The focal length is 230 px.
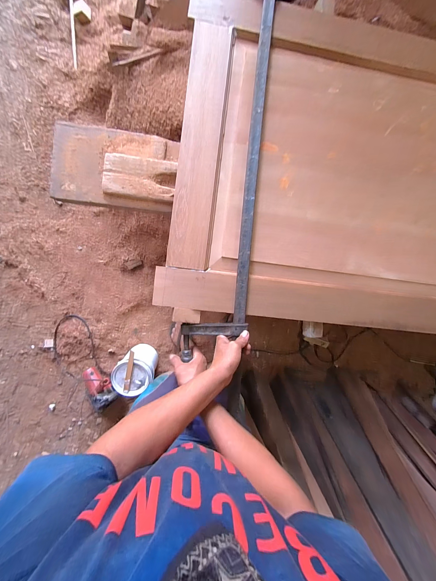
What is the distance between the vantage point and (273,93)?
56.7cm

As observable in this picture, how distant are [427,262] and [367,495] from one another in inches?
38.33

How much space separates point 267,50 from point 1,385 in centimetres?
188.2

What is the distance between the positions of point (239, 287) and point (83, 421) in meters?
1.341

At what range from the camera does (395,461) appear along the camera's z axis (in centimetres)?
115.1

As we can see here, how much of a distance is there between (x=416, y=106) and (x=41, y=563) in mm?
1082

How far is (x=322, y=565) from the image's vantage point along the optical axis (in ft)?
0.787

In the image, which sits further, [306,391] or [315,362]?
[315,362]

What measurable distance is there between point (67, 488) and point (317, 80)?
945 mm

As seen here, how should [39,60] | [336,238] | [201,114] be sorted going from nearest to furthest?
1. [201,114]
2. [336,238]
3. [39,60]

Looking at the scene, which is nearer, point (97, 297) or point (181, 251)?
point (181, 251)

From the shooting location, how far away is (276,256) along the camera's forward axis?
598 millimetres

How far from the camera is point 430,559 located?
855mm

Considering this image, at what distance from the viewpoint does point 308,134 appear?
585 millimetres

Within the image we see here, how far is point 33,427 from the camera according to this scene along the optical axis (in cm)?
131.1

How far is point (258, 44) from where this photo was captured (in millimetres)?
549

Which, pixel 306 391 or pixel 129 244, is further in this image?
pixel 306 391

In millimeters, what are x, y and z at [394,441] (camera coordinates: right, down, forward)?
(948, 809, 1298)

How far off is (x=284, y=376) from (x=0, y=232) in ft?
5.811

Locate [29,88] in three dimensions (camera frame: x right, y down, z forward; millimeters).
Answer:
(-944, -1014, 1079)

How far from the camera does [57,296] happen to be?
4.032ft

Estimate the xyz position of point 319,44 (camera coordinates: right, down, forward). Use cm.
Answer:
(26.6, -64.8, 57.3)

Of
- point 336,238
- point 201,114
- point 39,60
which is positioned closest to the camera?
point 201,114
